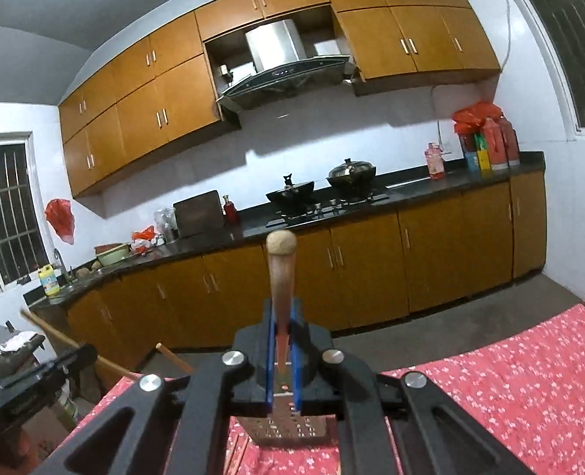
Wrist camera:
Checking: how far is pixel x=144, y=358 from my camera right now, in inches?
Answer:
65.6in
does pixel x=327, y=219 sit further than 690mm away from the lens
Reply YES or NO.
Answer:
YES
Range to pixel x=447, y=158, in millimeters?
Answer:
1726mm
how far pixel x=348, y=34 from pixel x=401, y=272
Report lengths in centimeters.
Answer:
149.0cm
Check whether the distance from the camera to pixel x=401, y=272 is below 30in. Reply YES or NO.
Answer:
NO
